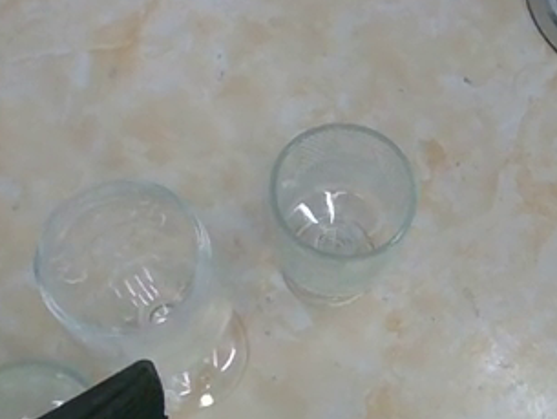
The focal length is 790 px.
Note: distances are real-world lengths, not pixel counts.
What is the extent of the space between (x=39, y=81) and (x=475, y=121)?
0.270m

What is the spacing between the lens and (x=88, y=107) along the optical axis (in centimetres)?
50.5

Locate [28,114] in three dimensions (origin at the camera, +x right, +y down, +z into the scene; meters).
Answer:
(-0.147, -0.055, 0.503)

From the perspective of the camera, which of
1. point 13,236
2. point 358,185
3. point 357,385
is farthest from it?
point 13,236

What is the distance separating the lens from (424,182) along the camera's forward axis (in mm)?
484

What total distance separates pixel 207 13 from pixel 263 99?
7.1 centimetres

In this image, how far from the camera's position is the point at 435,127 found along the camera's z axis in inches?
19.62

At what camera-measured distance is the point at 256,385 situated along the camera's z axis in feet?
1.450

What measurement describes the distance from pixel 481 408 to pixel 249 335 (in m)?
0.139

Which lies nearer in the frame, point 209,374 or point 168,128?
point 209,374

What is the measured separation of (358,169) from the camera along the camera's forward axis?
38.6 cm

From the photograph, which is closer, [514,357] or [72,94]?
[514,357]

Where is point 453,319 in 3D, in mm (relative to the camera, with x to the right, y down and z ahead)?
(103, 64, 453)

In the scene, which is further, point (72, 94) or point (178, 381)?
point (72, 94)

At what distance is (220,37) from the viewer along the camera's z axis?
0.522 m

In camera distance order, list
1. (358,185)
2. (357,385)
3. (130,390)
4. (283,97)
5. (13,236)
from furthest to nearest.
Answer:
1. (283,97)
2. (13,236)
3. (357,385)
4. (358,185)
5. (130,390)

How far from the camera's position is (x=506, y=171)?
0.487 meters

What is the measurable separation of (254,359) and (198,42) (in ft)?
0.674

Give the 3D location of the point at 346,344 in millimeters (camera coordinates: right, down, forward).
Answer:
(39, 78, 449)

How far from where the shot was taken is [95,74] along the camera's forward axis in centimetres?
51.3

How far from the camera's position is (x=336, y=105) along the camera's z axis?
1.654 ft

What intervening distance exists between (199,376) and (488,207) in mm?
199

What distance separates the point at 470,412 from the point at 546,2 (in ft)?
0.903
